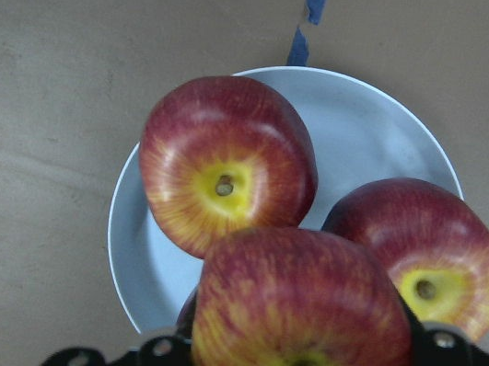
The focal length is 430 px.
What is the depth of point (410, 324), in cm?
12.2
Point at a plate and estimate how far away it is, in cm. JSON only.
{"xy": [366, 138], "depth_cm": 22.4}
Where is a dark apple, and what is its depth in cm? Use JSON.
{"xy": [227, 165], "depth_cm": 16.1}
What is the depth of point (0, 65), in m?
0.23
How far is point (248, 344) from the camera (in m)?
0.11
